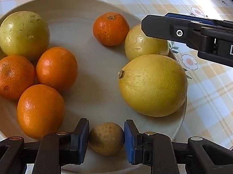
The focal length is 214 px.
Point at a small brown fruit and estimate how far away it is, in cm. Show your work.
Location: (106, 142)
Edges: (106, 122), (106, 156)
Size in the image = 156 - 122 = 34 px
Actual size ≈ 2.3 cm
Depth = focal length * actual size / size in the image = 214 * 2.3 / 34 = 14.5 cm
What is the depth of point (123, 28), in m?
0.219
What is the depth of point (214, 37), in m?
0.107
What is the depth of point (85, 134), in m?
0.117
